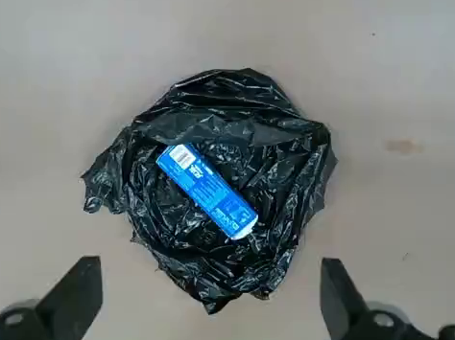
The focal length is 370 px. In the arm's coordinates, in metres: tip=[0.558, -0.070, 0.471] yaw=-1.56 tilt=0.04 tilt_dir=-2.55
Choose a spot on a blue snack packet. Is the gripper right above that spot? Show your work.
Blue snack packet: at (204, 190)
Spot straight below the gripper: (226, 139)
Gap right in the picture: about -0.034 m
Gap up in the picture: about -0.088 m
Picture right, in the arm's axes = (cos(yaw), sin(yaw)) = (cos(-1.56), sin(-1.56)) = (0.011, -1.000)
Picture up, in the arm's axes = (-sin(yaw), cos(yaw)) = (1.000, 0.011)
Move = gap right * picture right + gap up * picture up = -0.034 * (0.011, -1.000) + (-0.088) * (1.000, 0.011) = (-0.088, 0.033) m
Target = tip + move = (0.558, -0.070) + (-0.088, 0.033) = (0.470, -0.037) m
Length of the move = sqrt((-0.088)^2 + 0.033^2) = 0.094 m
Lined up (within 0.02 m)? 0.094 >= 0.02, so no
